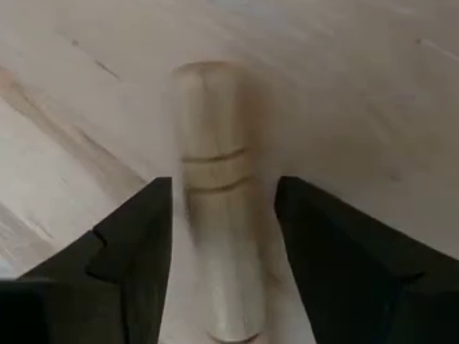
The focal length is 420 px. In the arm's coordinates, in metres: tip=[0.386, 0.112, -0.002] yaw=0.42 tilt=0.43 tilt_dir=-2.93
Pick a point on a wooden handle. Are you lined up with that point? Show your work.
Wooden handle: at (215, 159)
Spot straight below the gripper: (224, 191)
Gap right in the image: about -0.001 m
Gap up in the image: about 0.009 m
Image right, in the arm's axes = (cos(yaw), sin(yaw)) = (cos(0.42), sin(0.42)) = (0.913, 0.408)
Image up, in the arm's axes = (-sin(yaw), cos(yaw)) = (-0.408, 0.913)
Move = gap right * image right + gap up * image up = -0.001 * (0.913, 0.408) + 0.009 * (-0.408, 0.913) = (-0.005, 0.008) m
Target = tip + move = (0.386, 0.112) + (-0.005, 0.008) = (0.381, 0.120) m
Length of the move = sqrt((-0.005)^2 + 0.008^2) = 0.009 m
Lined up (within 0.02 m)? 0.009 < 0.02, so yes
